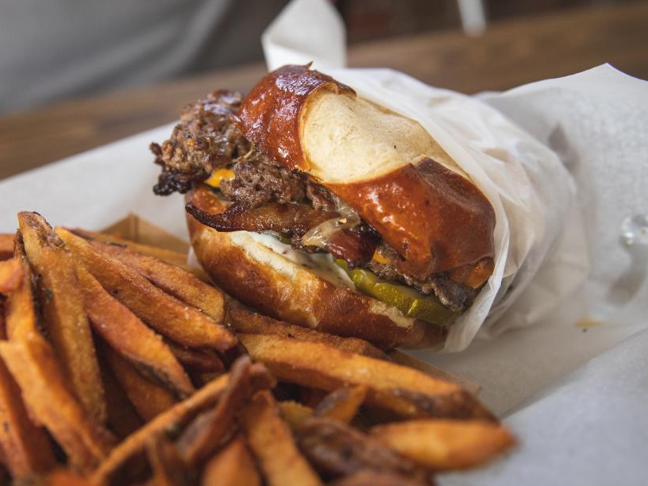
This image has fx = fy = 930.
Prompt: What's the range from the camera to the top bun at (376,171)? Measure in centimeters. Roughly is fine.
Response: I'd estimate 30 cm.

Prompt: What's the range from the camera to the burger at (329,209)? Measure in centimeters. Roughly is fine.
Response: I'd estimate 32 cm.

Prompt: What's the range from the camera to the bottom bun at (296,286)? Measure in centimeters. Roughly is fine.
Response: I'd estimate 32 cm.

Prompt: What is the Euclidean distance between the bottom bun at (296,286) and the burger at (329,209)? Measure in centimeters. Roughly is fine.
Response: Just about 3 cm.

